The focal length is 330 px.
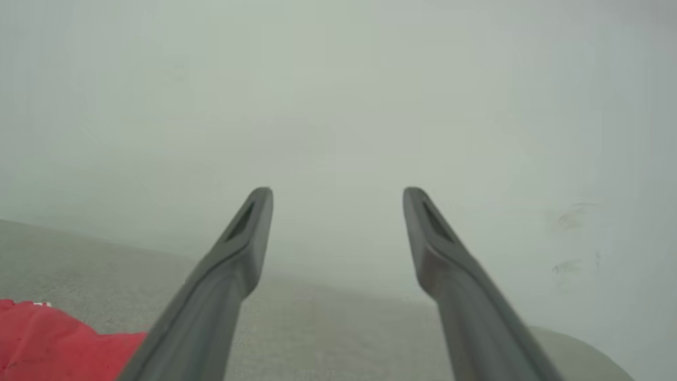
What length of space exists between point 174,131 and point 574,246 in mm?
771

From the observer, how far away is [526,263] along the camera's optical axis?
60.6 centimetres

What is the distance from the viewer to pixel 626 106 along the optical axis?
0.523 metres

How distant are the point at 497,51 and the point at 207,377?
1.981 ft

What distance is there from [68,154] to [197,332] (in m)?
0.810

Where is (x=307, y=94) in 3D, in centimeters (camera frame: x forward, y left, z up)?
(57.4, 5.5, 17.2)

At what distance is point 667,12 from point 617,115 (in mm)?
174

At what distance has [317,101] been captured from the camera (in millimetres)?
575

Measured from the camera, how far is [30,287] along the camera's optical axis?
0.356 metres

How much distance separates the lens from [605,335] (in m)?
0.625

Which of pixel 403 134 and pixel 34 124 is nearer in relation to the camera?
pixel 403 134

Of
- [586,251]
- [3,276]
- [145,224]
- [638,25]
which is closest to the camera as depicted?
[3,276]

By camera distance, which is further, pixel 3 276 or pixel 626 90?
pixel 626 90

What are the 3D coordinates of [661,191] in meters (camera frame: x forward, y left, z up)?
(0.548, -0.557, -0.003)

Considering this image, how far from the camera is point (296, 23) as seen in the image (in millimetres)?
548

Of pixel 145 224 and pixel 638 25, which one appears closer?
pixel 638 25

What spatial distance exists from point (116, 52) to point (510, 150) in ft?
2.435

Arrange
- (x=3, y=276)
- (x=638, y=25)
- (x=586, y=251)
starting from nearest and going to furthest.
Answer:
(x=3, y=276) → (x=638, y=25) → (x=586, y=251)

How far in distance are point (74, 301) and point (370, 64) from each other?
0.522 m

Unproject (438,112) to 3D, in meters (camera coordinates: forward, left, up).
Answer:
(0.558, -0.172, 0.134)

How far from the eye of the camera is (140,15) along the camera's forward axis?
571 mm

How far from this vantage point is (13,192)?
70.4 cm

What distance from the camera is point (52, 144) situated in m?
0.659
